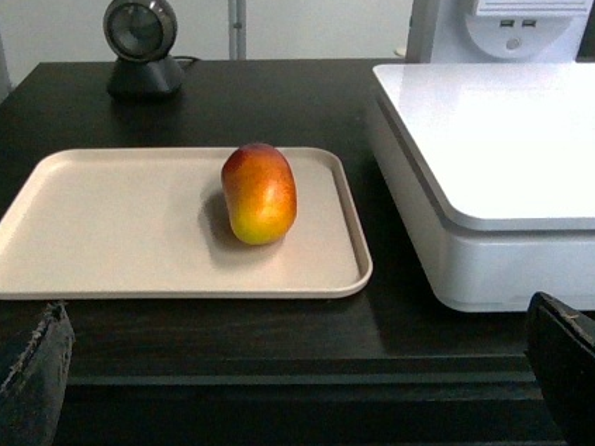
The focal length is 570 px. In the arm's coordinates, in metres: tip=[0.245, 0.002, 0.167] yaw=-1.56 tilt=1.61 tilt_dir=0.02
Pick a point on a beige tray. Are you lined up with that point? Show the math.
Beige tray: pixel (107, 235)
Where the gripper would land if lowered vertically: below the image
Error right in the image: about -0.125 m
Error up in the image: about 0.323 m
Image right, in the arm's axes = (cos(yaw), sin(yaw)) = (cos(-1.56), sin(-1.56)) = (0.011, -1.000)
Image up, in the arm's axes = (-sin(yaw), cos(yaw)) = (1.000, 0.011)
Move = error right * image right + error up * image up = -0.125 * (0.011, -1.000) + 0.323 * (1.000, 0.011) = (0.322, 0.129) m
Goal = tip + move = (0.245, 0.002) + (0.322, 0.129) = (0.567, 0.131) m
Length of the move = sqrt(0.322^2 + 0.129^2) = 0.347 m
Lined up (within 0.02 m)? 0.347 >= 0.02, so no
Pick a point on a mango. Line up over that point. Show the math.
Mango: pixel (260, 193)
Where the gripper would land if lowered vertically: below the image
Error right in the image: about 0.004 m
Error up in the image: about 0.308 m
Image right, in the arm's axes = (cos(yaw), sin(yaw)) = (cos(-1.56), sin(-1.56)) = (0.011, -1.000)
Image up, in the arm's axes = (-sin(yaw), cos(yaw)) = (1.000, 0.011)
Move = error right * image right + error up * image up = 0.004 * (0.011, -1.000) + 0.308 * (1.000, 0.011) = (0.308, -0.001) m
Goal = tip + move = (0.245, 0.002) + (0.308, -0.001) = (0.553, 0.001) m
Length of the move = sqrt(0.308^2 + (-0.001)^2) = 0.308 m
Lined up before moving (within 0.02 m)? 0.308 >= 0.02, so no
